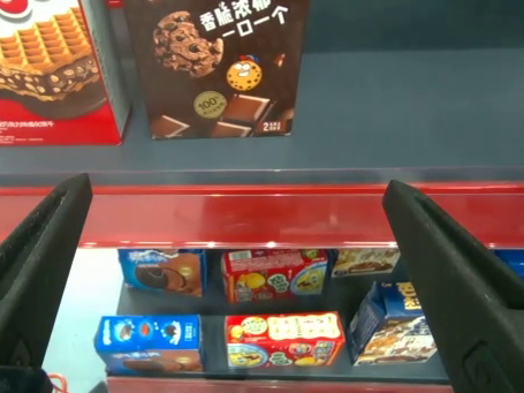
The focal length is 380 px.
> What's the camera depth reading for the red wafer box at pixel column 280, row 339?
Approximately 17.6 inches.
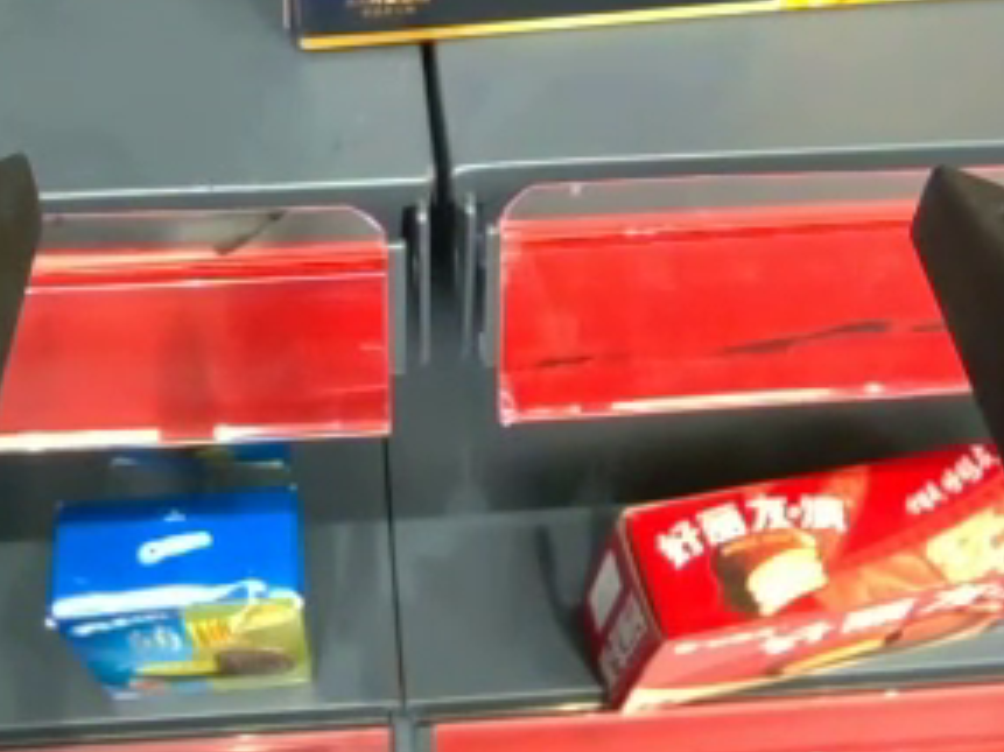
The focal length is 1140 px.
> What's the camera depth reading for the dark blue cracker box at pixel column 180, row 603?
Approximately 17.0 inches.
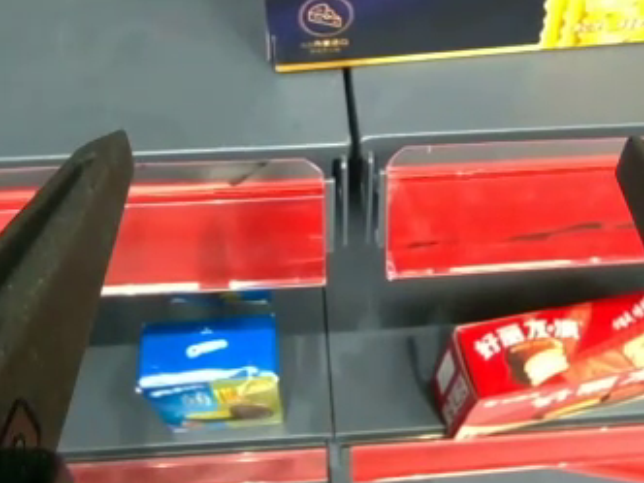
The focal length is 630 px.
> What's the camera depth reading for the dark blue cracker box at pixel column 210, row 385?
Approximately 17.2 inches.
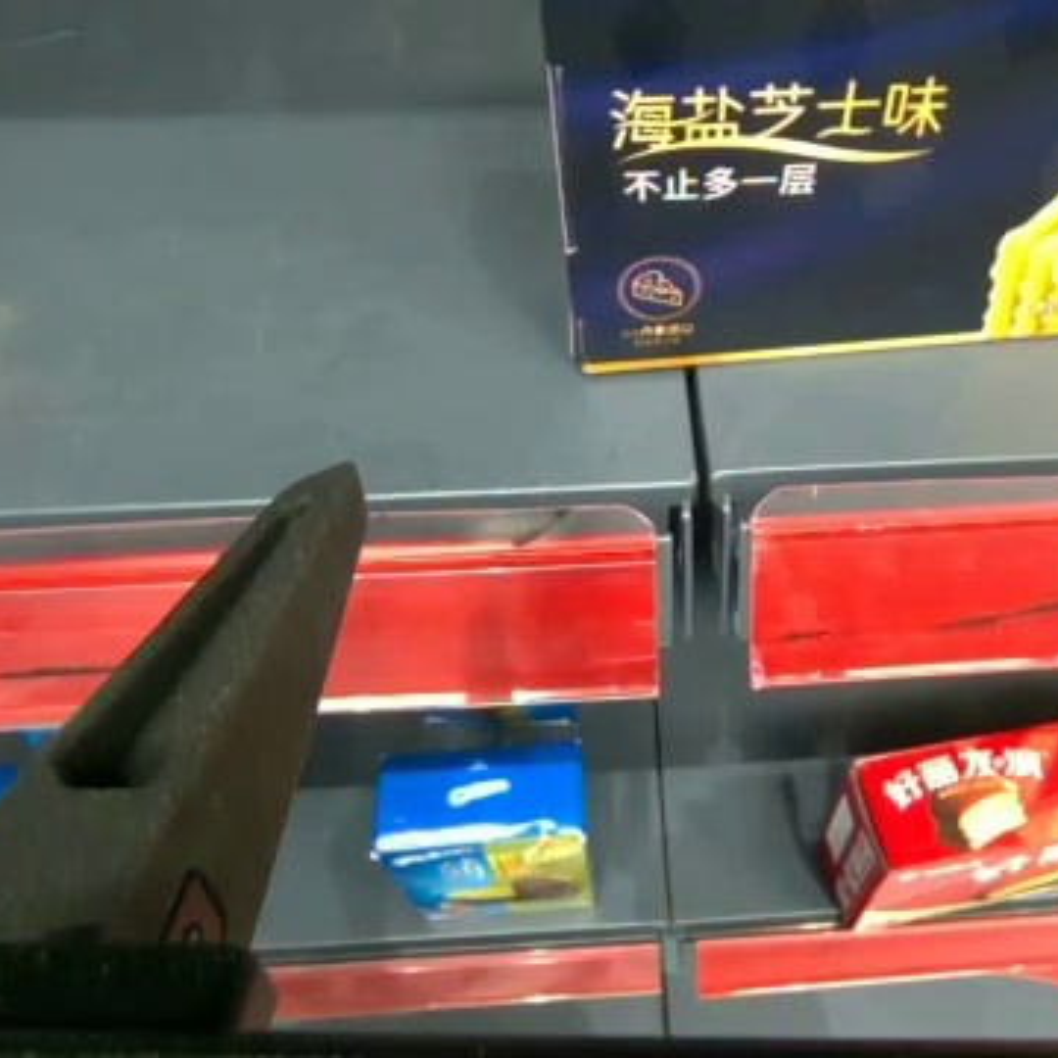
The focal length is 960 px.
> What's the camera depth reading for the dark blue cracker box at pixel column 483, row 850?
Approximately 17.2 inches.
